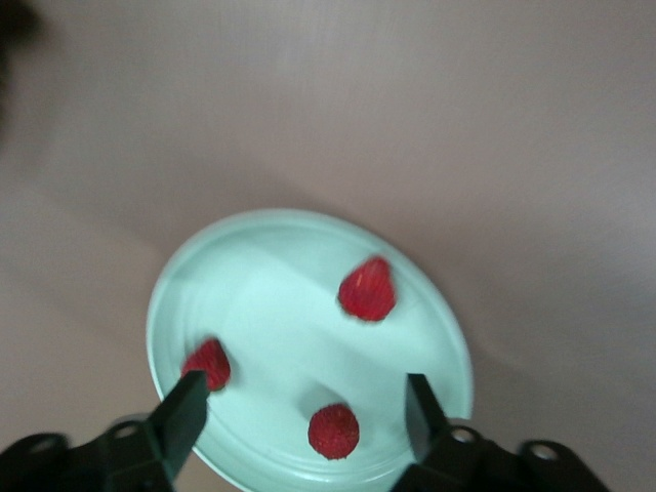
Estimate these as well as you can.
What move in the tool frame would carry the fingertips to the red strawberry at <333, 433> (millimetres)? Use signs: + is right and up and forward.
12, -57, 74
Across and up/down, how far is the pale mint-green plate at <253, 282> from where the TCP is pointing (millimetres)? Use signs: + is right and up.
-39, 35
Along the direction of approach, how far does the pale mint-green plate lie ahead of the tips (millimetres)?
89
